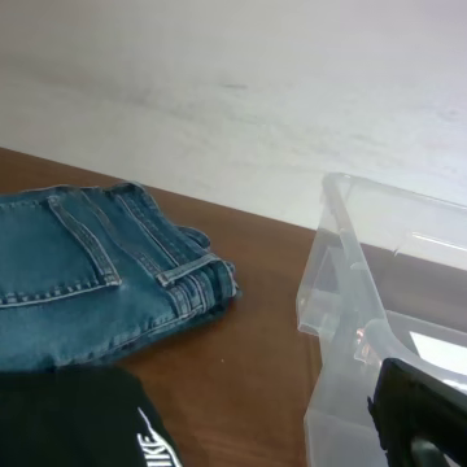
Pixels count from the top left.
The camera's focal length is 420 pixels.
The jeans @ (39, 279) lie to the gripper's left.
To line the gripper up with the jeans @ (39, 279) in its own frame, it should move 4.0 in left and 3.7 in down.
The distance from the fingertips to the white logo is 6.6 in.
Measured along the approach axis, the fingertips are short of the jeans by 7.7 in.
